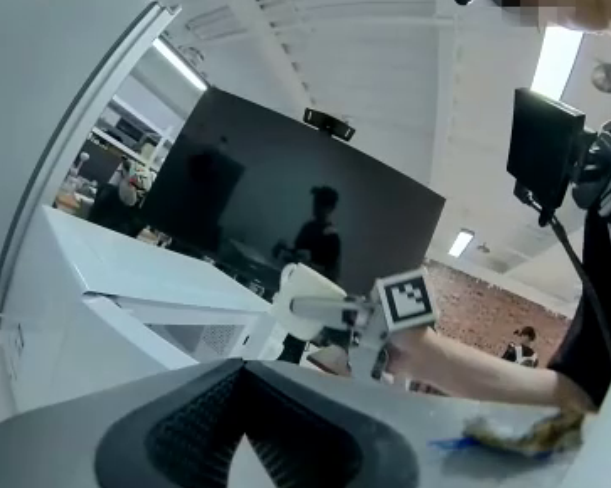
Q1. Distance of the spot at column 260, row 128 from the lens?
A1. ~1.02 m

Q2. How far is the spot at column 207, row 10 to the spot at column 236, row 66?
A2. ~0.76 m

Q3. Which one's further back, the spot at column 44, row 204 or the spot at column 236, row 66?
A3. the spot at column 236, row 66

